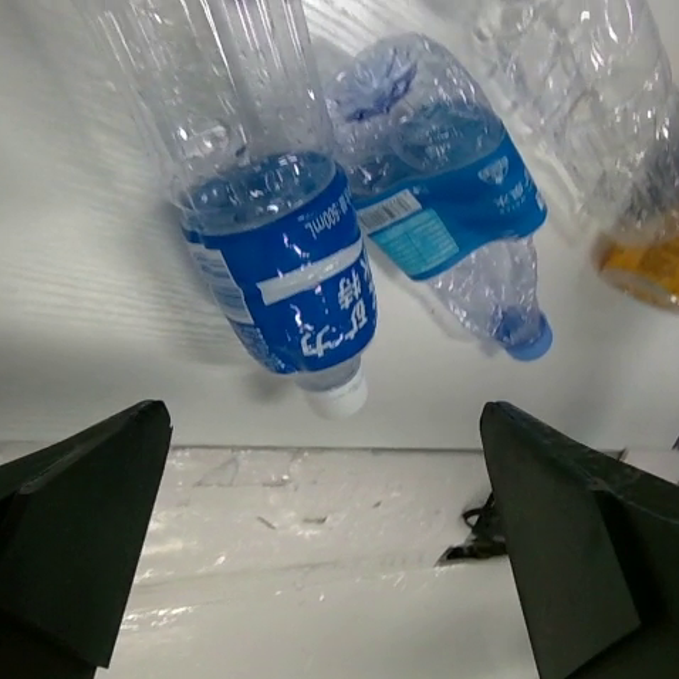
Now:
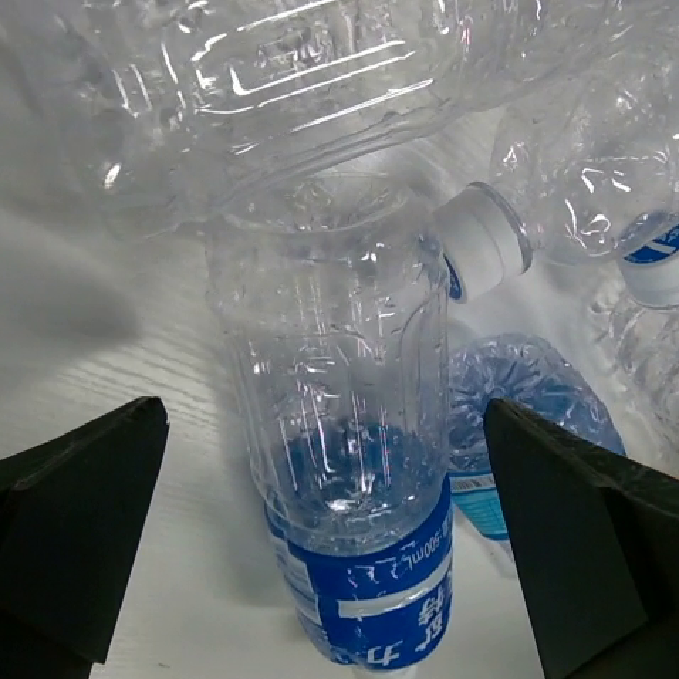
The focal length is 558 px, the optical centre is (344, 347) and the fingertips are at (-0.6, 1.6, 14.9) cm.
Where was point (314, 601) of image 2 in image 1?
[240, 296]
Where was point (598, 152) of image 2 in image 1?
out of view
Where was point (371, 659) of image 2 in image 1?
[306, 351]
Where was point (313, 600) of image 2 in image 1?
[238, 295]
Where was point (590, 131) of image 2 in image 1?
out of view
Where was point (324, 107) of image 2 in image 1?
out of view
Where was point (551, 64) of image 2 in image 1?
out of view
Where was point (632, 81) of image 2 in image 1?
out of view
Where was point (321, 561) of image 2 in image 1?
[233, 243]
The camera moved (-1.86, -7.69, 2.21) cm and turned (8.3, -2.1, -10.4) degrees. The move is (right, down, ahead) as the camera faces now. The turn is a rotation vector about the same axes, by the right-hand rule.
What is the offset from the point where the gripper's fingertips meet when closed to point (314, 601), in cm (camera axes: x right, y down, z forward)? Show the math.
Same point in image 1: (240, 296)
Lens distortion: small
Corrected for the turn = (240, 296) rotated by (-8.3, 2.1, 10.4) degrees = (265, 361)
Disparity in y = 361 − 601 = -240 px
Pixels from centre = 361 − 347 = 14 px
Depth = (focal length × move down − pixels from centre × move ahead) ÷ disparity = (558 × (-7.69) − 14 × 2.21) ÷ (-240) = (-4291.02 − 30.94) ÷ (-240) = -4321.96 ÷ (-240) = 18.0 cm
Right of the camera = (x − centre x) × depth ÷ focal length = (314 − 344) × 18.0 ÷ 558 = -1.0 cm
Down from the camera = (y − centre y) × depth ÷ focal length = (601 − 347) × 18.0 ÷ 558 = 8.2 cm
Offset = (right, down, depth) − fingertips = (-1.0, 8.2, 18.0) − (-0.6, 1.6, 14.9) = (-0.4, 6.6, 3.1) cm
If I closed now, would that point be between the fingertips? no
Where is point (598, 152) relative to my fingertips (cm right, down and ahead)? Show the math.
Same point in image 1: out of view, so can't triangulate
Depth ≈ 17.0 cm
Right of the camera = (x − centre x) × depth ÷ focal length = (598 − 344) × 17.0 ÷ 558 = 7.7 cm
Down from the camera = (y − centre y) × depth ÷ focal length = (152 − 347) × 17.0 ÷ 558 = -5.9 cm
Offset = (right, down, depth) − fingertips = (7.7, -5.9, 17.0) − (-0.6, 1.6, 14.9) = (8.3, -7.5, 2.1) cm
If I closed now, would that point be between the fingertips? no
